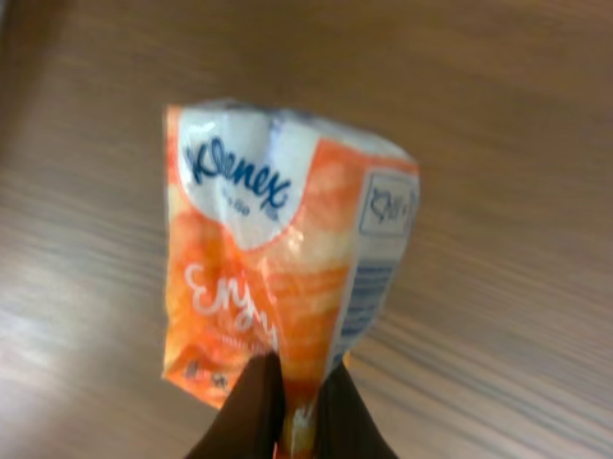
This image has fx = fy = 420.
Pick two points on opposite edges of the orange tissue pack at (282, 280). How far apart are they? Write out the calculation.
Physical span ≈ 4.9 cm
Endpoints: (168, 247), (379, 309)
Span in pixels = √((379 - 168)² + (309 - 247)²) = 220 px
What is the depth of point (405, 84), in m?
0.158
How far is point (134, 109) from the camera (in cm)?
19.1
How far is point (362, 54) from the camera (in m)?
0.162
